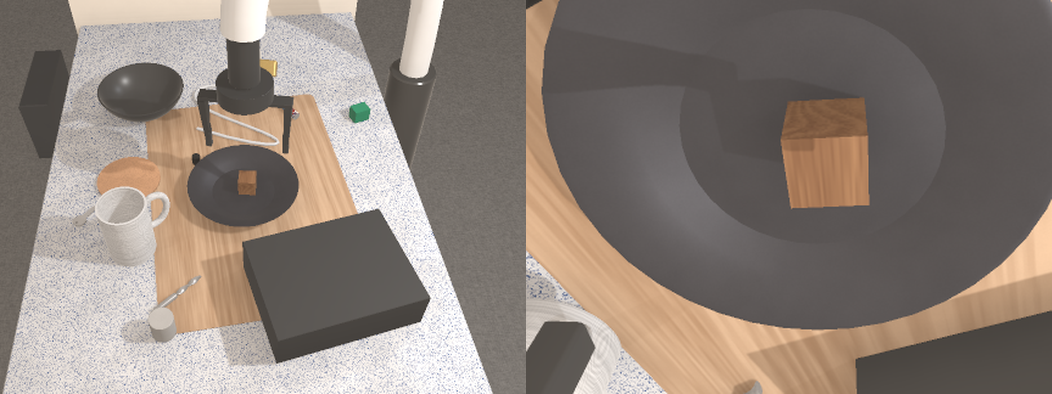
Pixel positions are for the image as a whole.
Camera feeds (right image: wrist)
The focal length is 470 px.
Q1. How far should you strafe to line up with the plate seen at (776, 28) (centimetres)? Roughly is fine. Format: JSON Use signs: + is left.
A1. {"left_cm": 2}

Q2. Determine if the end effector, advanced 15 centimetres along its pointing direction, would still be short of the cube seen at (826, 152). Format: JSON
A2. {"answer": false}

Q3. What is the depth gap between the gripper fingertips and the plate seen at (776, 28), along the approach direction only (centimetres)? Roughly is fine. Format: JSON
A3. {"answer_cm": 9}

